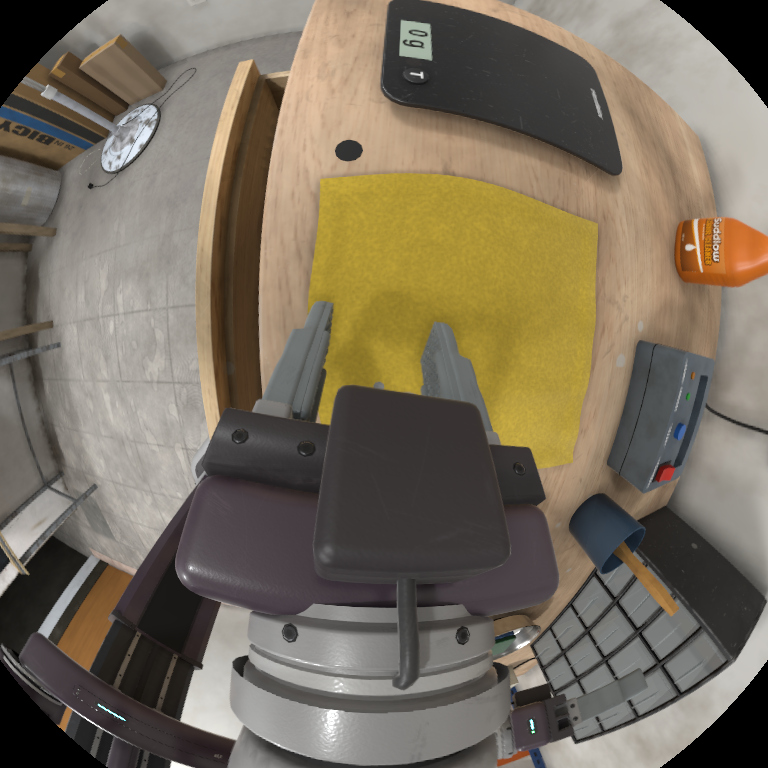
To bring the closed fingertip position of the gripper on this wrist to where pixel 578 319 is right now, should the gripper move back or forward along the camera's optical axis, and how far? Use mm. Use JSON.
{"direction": "forward", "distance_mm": 30}

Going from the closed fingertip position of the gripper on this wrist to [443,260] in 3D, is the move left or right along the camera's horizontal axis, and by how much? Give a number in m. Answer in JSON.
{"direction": "right", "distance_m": 0.040}

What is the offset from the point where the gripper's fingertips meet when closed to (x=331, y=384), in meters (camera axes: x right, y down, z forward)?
(-0.032, 0.029, 0.028)

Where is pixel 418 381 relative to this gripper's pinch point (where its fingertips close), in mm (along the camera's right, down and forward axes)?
(25, 27, 34)

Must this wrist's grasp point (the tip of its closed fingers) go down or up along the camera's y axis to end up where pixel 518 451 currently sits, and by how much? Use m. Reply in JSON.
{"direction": "down", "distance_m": 0.050}

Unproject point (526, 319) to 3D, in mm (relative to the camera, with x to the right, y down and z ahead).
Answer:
(102, -46, 183)

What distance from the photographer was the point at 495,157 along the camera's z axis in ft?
0.496

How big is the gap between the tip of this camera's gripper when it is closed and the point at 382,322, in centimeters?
2.3

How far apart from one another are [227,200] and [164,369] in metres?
1.153

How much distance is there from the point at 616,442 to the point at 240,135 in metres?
0.503

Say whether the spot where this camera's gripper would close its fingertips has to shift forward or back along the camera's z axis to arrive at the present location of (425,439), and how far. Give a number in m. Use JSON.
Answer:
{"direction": "back", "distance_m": 0.106}

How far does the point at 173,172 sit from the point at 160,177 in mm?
78

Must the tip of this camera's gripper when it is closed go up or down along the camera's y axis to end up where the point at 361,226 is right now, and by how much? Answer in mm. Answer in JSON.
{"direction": "up", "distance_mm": 69}

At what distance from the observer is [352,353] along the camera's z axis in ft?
0.591

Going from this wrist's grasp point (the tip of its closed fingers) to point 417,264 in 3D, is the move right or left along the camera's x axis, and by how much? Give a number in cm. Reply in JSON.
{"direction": "right", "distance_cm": 2.3}

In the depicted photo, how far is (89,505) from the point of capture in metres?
1.173

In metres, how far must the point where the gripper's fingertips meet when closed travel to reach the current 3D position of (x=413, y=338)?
0.033

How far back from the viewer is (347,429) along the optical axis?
4.8cm

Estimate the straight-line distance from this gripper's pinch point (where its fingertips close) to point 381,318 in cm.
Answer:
2.4

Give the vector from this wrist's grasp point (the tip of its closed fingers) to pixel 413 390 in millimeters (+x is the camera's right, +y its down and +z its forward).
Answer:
(22, 33, 35)
